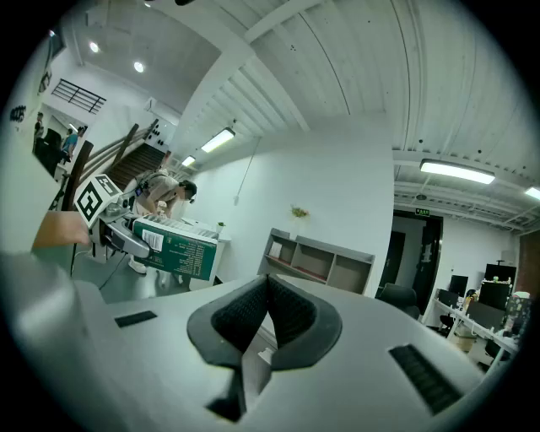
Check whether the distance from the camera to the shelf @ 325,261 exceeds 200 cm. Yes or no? no
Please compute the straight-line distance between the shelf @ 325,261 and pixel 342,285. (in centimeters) about 25 cm
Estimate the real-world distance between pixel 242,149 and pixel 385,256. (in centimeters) about 304 cm
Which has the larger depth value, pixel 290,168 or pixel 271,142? pixel 271,142
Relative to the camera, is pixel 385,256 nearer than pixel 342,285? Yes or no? yes
